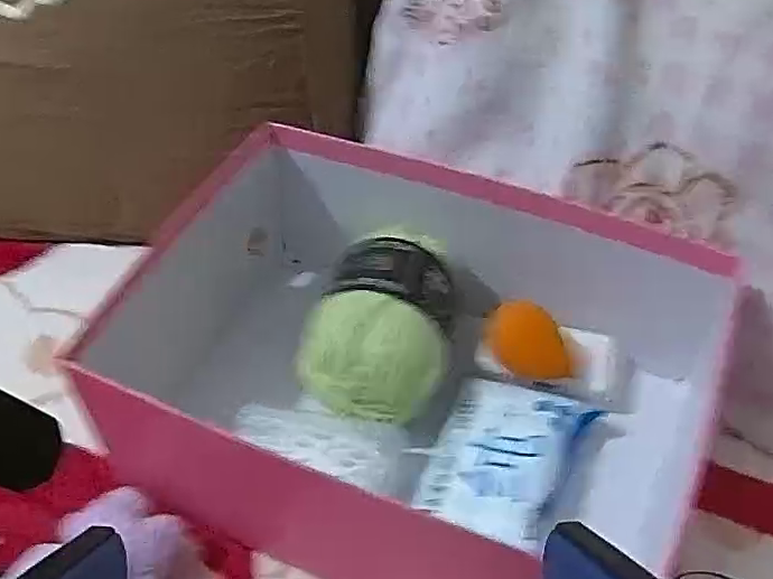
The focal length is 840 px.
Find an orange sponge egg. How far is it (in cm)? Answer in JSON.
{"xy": [529, 341], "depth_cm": 44.4}
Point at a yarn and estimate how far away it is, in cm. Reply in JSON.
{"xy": [373, 356], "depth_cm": 42.9}
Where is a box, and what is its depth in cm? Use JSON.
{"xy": [193, 341], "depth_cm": 49.1}
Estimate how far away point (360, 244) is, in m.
0.478
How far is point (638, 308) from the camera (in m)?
0.455
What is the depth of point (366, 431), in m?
0.457
